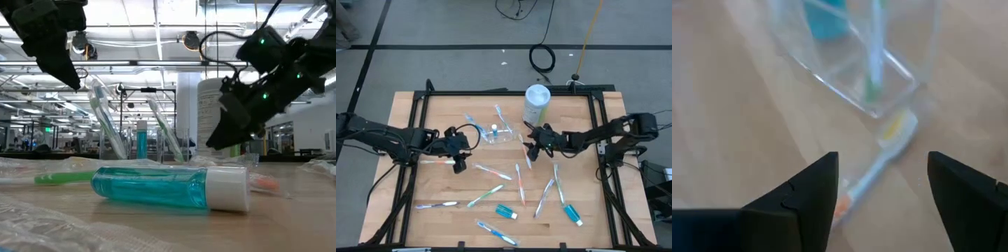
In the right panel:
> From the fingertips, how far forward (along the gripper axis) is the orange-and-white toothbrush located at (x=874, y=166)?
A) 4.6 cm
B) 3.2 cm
B
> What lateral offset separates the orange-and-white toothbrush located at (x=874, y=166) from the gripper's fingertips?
Left: 0.2 cm.
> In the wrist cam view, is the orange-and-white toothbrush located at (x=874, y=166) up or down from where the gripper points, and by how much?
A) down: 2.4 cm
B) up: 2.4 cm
A
